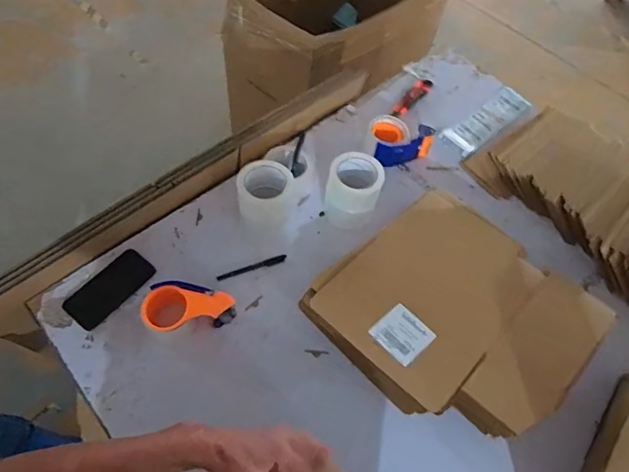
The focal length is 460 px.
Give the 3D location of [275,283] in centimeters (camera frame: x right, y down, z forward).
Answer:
(-7.9, 9.5, 90.2)

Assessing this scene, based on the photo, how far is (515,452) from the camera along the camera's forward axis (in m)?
0.812

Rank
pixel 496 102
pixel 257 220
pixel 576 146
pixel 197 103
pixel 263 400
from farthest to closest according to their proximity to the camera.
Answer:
pixel 197 103 → pixel 496 102 → pixel 576 146 → pixel 257 220 → pixel 263 400

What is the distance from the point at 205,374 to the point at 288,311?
187mm

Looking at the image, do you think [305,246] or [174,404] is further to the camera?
[305,246]

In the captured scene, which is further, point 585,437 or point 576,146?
point 576,146

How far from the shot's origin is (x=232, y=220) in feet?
3.059

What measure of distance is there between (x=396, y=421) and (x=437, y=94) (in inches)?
33.29

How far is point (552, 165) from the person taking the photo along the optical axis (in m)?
1.073

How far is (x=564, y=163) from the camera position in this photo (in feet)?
3.555

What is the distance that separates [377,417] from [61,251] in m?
0.653

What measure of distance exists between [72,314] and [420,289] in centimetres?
63.5

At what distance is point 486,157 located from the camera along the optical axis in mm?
1077

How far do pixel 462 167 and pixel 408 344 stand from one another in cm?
52.7

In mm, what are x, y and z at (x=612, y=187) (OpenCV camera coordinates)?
(674, -110, 1041)

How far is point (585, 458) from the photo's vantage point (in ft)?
2.550

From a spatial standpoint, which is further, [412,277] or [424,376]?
[412,277]

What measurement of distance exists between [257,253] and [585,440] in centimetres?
67.3

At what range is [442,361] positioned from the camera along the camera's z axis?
2.393ft

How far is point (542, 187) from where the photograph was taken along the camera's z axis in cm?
101.6

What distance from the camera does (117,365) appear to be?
0.790 m

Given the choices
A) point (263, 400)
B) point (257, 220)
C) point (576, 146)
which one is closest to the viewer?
point (263, 400)

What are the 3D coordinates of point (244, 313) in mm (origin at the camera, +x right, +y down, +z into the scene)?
(-133, 146, 864)
